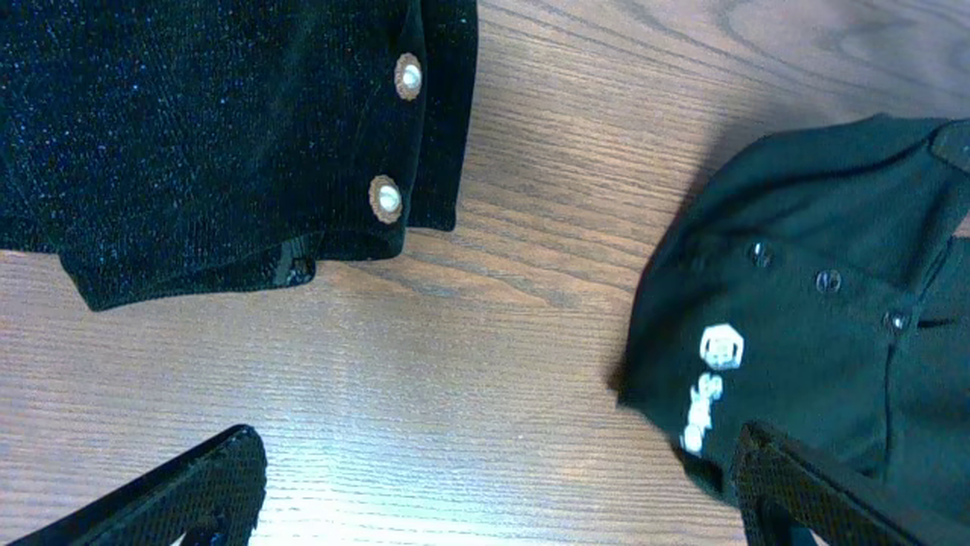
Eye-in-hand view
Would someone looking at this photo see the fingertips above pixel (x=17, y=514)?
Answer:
Yes
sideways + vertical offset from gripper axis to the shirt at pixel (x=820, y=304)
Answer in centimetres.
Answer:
Right: 19.5 cm; down: 7.0 cm
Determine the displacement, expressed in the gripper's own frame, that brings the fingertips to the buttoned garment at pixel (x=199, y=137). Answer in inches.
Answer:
Left: 5.8 in; up: 1.0 in; forward: 7.2 in
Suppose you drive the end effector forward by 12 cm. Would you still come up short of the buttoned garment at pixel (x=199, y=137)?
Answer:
Yes
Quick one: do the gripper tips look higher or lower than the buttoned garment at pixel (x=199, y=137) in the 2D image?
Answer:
Lower
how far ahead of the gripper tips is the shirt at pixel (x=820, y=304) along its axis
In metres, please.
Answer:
0.180 m
